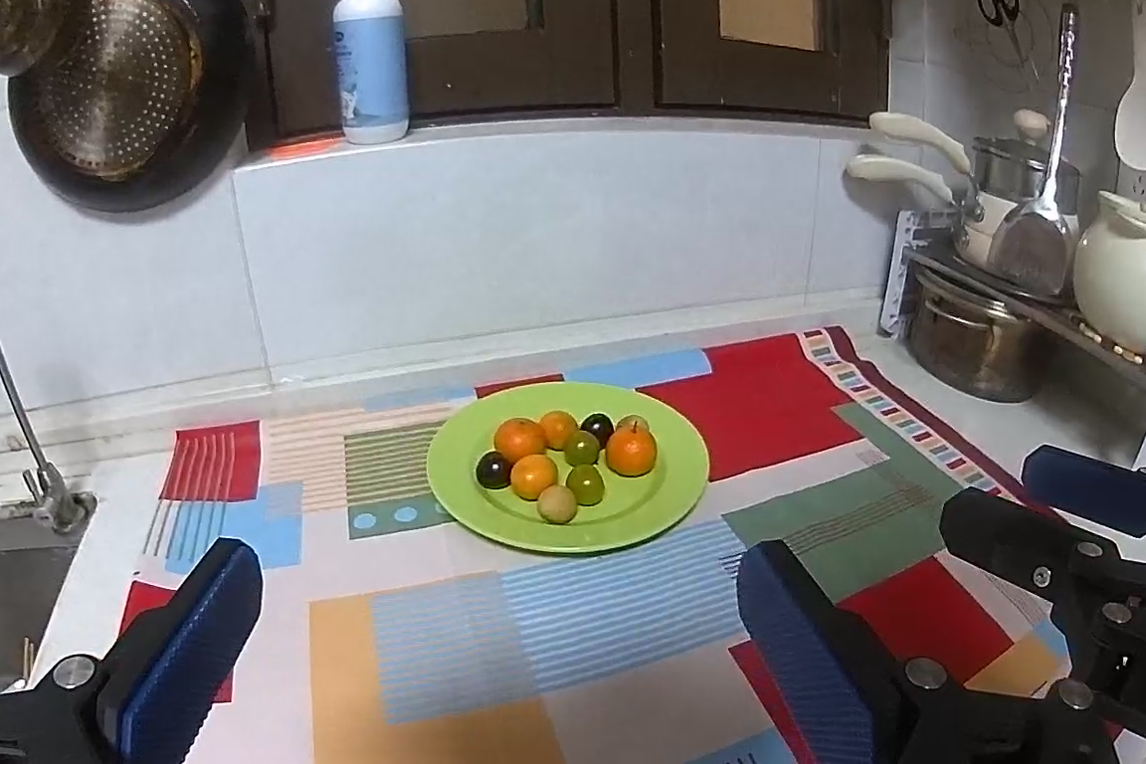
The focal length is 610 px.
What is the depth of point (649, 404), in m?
0.53
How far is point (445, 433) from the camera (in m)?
0.51
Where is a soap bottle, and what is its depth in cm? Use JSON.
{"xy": [370, 49], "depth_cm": 44.0}
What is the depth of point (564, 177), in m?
0.53
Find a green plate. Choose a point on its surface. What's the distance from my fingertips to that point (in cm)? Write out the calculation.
Where the fingertips would meet: pixel (498, 533), depth ≈ 13.1 cm
Green plate: pixel (667, 511), depth ≈ 40.6 cm
Forward = object depth - fingertip depth = 40.6 - 13.1 = 27.5 cm
Right of the fingertips ≈ 11.6 cm
Down from the fingertips ≈ 6.0 cm
Distance = √(forward² + right² + down²) = √(27.5² + 11.6² + 6.0²) = 30.4 cm
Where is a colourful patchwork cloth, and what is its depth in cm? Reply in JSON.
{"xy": [448, 725], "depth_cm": 28.6}
